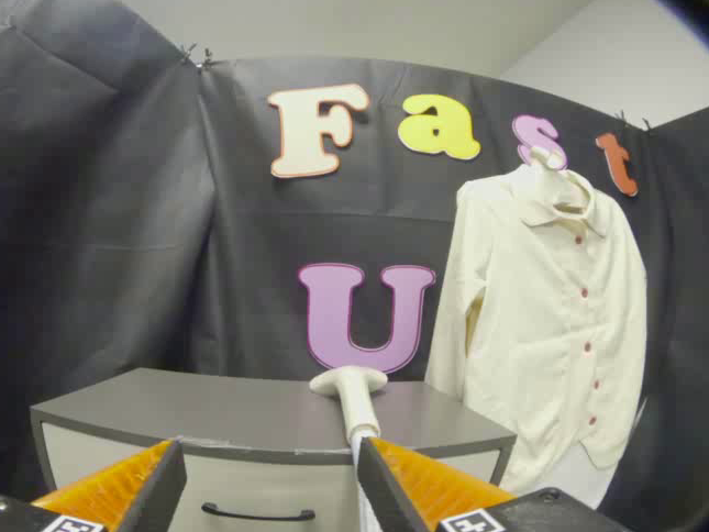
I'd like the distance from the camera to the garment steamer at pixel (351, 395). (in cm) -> 37.2
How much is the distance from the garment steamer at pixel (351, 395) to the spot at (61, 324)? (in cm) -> 46.7
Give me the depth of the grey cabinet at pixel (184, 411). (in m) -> 0.343
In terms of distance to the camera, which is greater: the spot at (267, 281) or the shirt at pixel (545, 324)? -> spot at (267, 281)
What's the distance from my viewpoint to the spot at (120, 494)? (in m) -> 0.075
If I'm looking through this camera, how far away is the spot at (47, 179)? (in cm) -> 40.3
